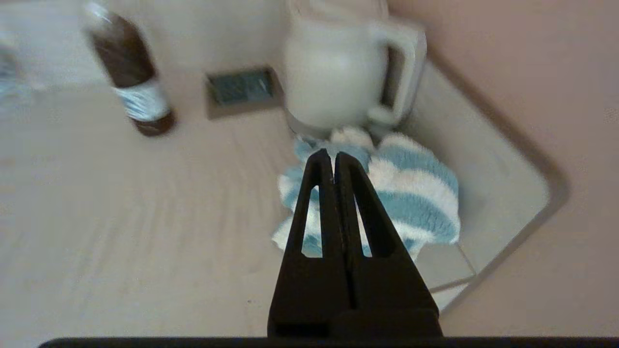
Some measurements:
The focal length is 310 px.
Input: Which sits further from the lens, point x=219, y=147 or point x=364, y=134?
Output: point x=219, y=147
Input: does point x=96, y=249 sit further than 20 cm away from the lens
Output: yes
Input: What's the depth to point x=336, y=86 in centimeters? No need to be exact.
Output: 37 cm
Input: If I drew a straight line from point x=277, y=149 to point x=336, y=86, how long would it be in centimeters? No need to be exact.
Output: 14 cm
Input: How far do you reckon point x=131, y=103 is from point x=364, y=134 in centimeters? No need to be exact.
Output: 33 cm
